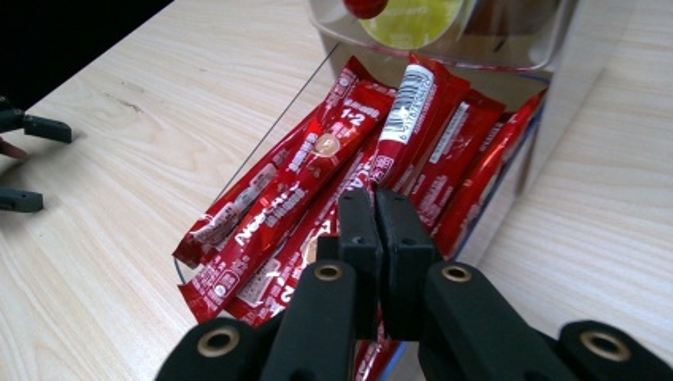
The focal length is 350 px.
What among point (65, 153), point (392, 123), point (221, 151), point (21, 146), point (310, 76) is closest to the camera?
point (392, 123)

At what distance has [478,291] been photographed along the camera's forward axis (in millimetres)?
63

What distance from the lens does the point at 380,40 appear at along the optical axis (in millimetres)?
157

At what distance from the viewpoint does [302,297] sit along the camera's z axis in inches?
2.41

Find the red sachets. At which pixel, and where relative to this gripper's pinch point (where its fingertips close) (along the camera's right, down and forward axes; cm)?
[318,197], offset (-1.8, -0.3, 6.1)

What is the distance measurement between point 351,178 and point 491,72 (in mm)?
77

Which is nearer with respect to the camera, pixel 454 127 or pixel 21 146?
pixel 454 127

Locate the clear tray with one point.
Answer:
[510, 197]

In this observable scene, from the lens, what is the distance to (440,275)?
0.068 m

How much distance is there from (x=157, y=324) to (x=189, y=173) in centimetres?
12.9

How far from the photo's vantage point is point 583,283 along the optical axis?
0.175m

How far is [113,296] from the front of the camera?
0.817ft

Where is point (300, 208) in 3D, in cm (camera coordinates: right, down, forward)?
(-1.7, 0.9, 16.6)

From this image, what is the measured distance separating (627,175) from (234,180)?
0.875ft

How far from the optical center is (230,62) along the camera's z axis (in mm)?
391

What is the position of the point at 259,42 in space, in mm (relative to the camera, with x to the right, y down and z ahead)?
(-89, -173, 402)

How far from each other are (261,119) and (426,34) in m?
0.205

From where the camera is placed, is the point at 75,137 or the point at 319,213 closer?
the point at 319,213

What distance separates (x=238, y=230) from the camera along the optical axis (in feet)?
0.536
